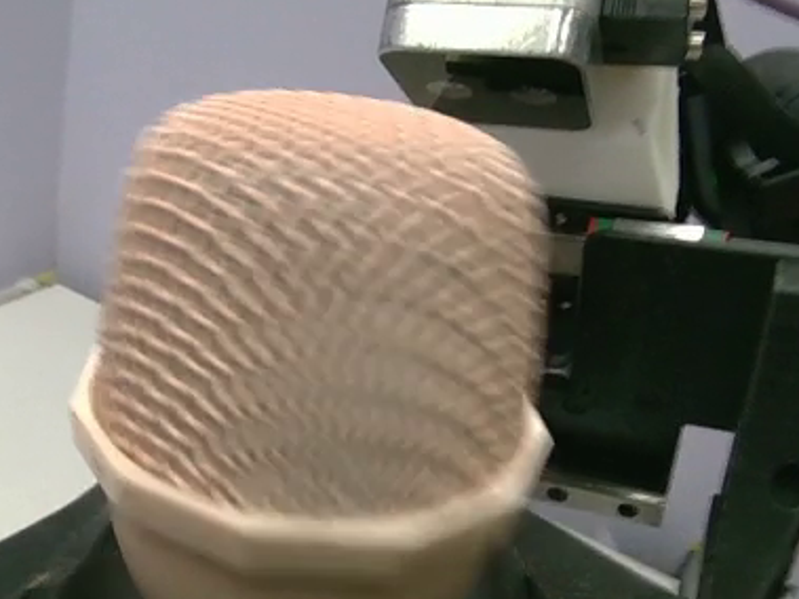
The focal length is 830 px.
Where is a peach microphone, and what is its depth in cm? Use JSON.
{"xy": [321, 374], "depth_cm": 7.7}
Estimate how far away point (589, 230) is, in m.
0.186
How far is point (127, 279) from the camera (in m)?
0.084
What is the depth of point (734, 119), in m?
0.243
